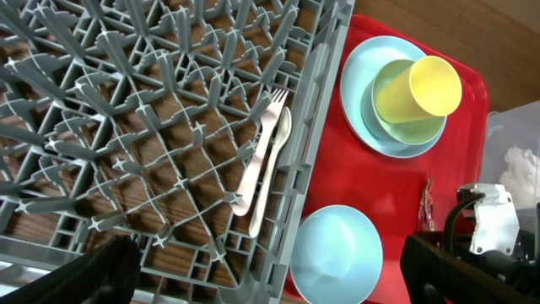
(1) What's the camera depth reading for the spot at pixel (124, 26)?
Solution: Around 32.3 centimetres.
(2) Need depth of the spot at pixel (96, 262) from the camera.
Solution: I'd estimate 7.4 centimetres.
(3) Taking 20 centimetres as the threshold, is the spot at pixel (125, 30) beyond it from the camera?
Solution: Yep.
(4) Could you estimate how far the bowl at (408, 129) is from the camera?
Solution: Somewhere near 38.7 centimetres.
(5) Estimate, in the real 3D scene, the distance from the white fork at (262, 152) to the spot at pixel (130, 234).
Solution: Roughly 17.2 centimetres.
(6) How far is the white fork at (262, 152) from me, looking through this camera?
Solution: I'd estimate 31.8 centimetres.
